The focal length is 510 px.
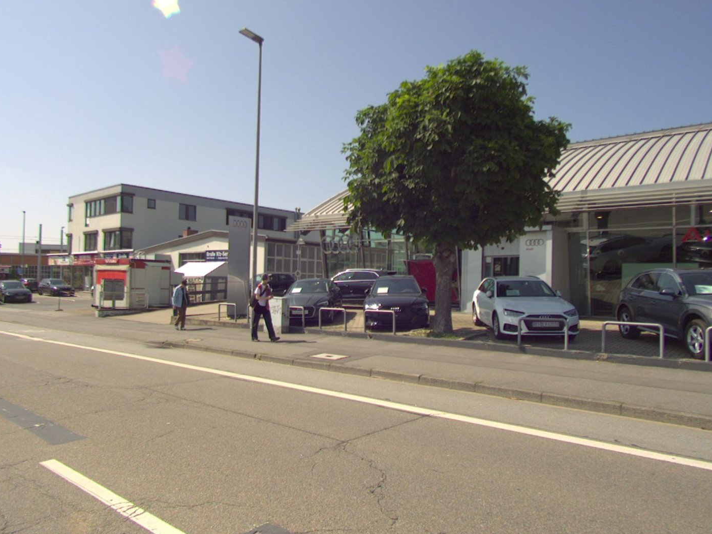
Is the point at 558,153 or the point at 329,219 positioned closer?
the point at 558,153

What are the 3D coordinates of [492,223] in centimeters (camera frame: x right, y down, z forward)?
(325, -100, 1247)

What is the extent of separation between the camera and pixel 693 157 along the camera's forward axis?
1753cm

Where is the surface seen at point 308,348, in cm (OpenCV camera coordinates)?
(-112, 187, 1184)

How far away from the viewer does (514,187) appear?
1195 cm

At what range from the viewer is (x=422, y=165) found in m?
11.0

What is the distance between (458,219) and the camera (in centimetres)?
1210

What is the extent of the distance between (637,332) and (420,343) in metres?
5.05

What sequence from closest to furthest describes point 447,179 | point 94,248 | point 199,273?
1. point 447,179
2. point 199,273
3. point 94,248

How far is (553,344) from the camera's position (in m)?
11.3

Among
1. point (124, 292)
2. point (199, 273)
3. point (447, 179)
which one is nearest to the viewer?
point (447, 179)

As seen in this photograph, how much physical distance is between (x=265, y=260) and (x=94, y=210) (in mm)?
28968

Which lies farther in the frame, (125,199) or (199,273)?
(125,199)

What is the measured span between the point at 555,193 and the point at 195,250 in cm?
3304

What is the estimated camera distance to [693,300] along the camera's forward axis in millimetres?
9954

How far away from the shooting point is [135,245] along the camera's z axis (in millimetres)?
50361

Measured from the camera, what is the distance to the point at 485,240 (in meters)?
12.5

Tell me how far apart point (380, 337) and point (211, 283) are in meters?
17.2

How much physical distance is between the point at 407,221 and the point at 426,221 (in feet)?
1.47

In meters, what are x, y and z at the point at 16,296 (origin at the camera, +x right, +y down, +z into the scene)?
(-23.84, 2.01, 33.99)

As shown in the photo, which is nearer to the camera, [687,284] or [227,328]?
[687,284]

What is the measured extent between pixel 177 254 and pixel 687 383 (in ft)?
131

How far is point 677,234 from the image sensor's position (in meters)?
16.8
